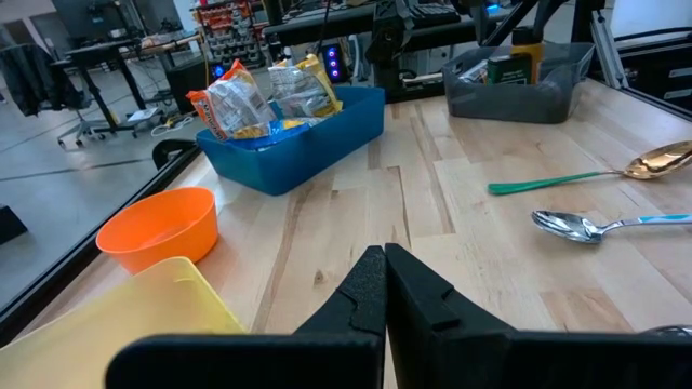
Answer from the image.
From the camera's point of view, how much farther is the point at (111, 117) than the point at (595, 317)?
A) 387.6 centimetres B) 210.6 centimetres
A) 387.6 centimetres
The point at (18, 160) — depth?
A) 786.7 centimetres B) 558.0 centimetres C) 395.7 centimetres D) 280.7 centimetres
C) 395.7 centimetres
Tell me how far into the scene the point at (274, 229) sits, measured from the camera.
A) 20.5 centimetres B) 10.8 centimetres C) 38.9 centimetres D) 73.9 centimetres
C) 38.9 centimetres
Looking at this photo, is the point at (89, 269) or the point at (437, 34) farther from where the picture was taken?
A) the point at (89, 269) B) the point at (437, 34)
B) the point at (437, 34)
